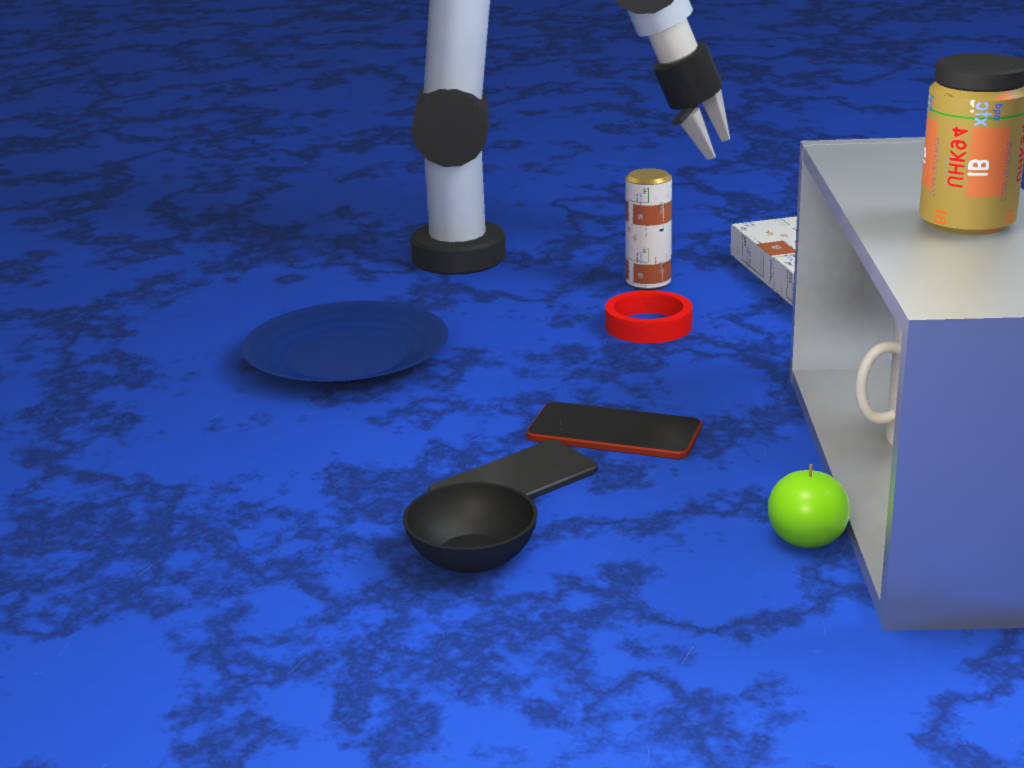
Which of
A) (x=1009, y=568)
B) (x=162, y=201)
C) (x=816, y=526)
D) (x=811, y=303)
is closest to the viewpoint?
(x=1009, y=568)

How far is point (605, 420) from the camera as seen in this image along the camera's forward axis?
1.358 m

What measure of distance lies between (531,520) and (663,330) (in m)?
0.446

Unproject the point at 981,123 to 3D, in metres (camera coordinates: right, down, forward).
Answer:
(0.343, -0.190, 1.052)

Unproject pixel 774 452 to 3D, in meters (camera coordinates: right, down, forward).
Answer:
(0.238, 0.062, 1.304)

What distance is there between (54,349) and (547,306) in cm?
55.1

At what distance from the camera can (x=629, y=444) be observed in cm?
131.1

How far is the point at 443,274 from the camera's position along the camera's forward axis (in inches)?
69.23

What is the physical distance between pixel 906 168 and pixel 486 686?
59.5 cm

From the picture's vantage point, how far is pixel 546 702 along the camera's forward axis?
98.4cm

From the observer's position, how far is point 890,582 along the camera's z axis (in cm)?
102.9

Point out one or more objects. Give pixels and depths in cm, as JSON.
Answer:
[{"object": "can", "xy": [648, 228], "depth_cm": 164.7}, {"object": "plate", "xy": [345, 341], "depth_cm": 156.7}]

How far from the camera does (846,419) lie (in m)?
1.327

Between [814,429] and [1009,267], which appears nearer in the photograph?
[1009,267]

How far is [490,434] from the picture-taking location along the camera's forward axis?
4.456 feet

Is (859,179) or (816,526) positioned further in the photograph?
(859,179)

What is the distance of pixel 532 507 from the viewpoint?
1.152 m

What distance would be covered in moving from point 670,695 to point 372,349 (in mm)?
664
